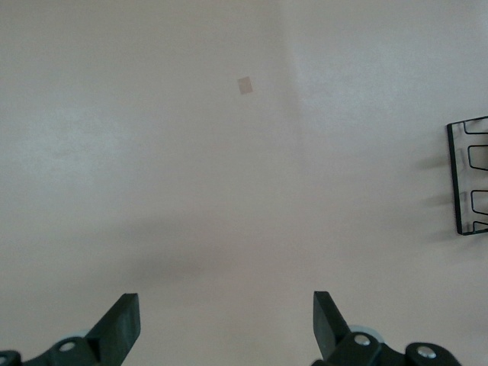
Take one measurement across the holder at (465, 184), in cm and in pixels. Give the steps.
True size ≈ 22.8 cm
Opposite edges: (467, 120), (467, 235)
Size in the image = 235 - 120 = 115 px
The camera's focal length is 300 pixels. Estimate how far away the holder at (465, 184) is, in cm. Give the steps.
Distance = focal length * true size / size in the image = 300 * 22.8 / 115 = 59.5 cm
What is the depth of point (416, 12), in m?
0.546
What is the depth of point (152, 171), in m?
0.584
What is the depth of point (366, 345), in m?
0.100
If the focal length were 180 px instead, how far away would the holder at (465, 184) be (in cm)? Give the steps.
Distance = focal length * true size / size in the image = 180 * 22.8 / 115 = 35.7 cm
